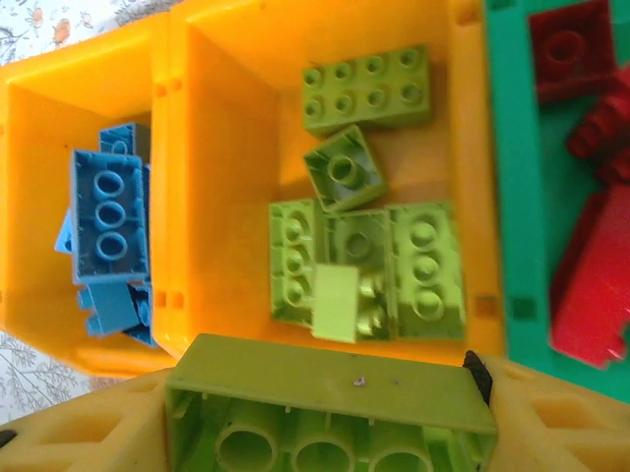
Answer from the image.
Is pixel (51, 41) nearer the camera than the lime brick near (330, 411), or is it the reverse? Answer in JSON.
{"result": "lime brick near (330, 411)"}
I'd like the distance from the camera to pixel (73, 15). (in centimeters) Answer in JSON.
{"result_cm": 30.4}
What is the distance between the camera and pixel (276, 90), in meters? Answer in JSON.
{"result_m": 0.213}
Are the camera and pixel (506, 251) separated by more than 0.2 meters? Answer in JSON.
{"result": false}
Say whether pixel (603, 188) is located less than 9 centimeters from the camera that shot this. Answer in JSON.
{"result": false}
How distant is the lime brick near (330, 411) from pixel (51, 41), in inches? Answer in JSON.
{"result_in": 15.0}
